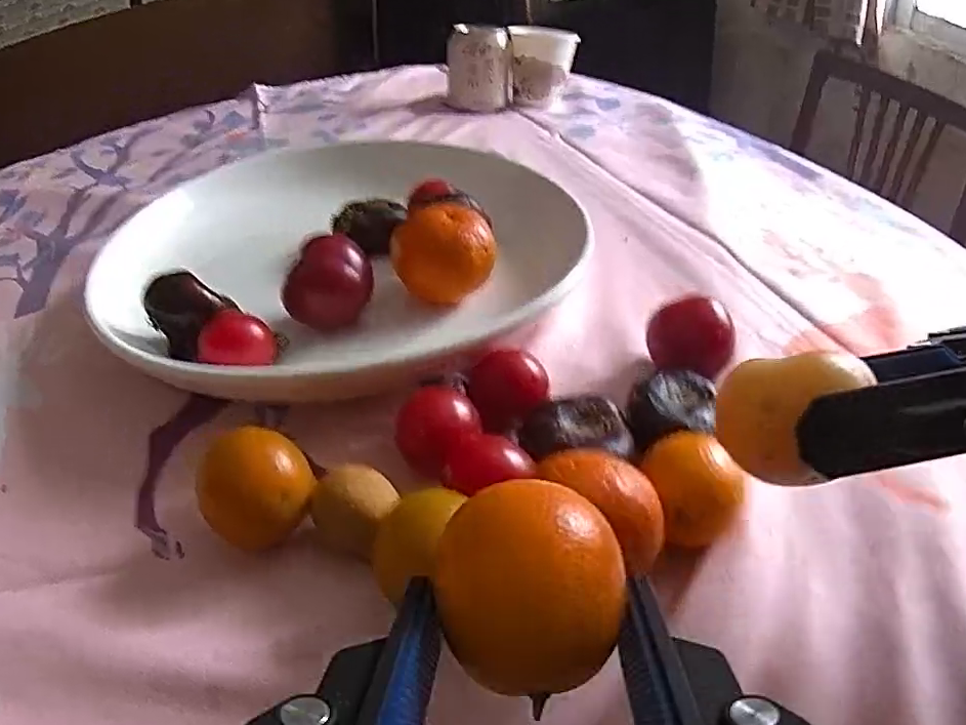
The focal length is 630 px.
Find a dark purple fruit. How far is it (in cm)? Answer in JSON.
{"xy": [561, 425], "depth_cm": 21.2}
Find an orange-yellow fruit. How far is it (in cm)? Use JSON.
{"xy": [527, 568], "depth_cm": 10.4}
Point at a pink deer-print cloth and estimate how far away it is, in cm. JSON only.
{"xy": [14, 587], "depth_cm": 15.9}
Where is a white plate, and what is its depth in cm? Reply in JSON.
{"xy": [237, 226], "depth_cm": 33.1}
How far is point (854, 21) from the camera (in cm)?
108.9
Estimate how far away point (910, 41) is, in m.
1.115
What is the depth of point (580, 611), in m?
0.103
